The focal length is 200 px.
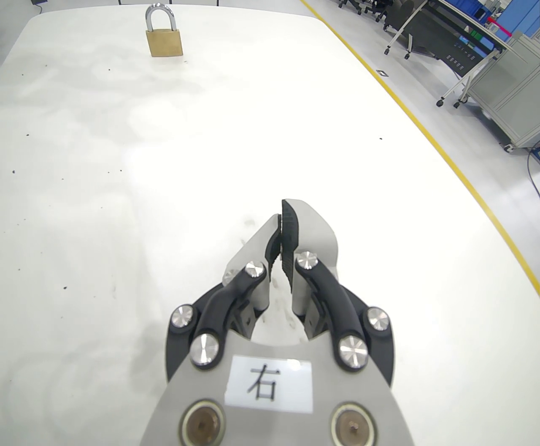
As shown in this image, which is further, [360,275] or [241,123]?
[241,123]

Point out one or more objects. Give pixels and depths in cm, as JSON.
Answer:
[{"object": "brass padlock", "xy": [164, 40], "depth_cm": 27.1}]

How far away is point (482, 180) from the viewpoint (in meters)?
1.502

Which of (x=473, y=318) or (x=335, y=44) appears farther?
(x=335, y=44)

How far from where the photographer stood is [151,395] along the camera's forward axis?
0.388 ft

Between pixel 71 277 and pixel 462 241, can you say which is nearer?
pixel 71 277

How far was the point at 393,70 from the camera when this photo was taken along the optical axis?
2164mm

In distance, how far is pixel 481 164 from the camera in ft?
5.266

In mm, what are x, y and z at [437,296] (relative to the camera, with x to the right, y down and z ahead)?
(161, 82, 182)

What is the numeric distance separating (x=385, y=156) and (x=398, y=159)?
0.071ft

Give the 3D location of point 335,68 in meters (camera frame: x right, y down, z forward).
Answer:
(0.121, -0.259, 0.357)

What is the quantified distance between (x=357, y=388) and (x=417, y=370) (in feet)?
0.535

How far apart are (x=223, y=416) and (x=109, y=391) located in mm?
134

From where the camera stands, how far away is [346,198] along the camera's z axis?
0.219 metres

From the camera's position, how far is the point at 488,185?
1.489 meters

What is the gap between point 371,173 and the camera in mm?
245

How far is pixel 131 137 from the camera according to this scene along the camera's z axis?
21.2cm

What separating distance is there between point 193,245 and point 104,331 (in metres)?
0.085
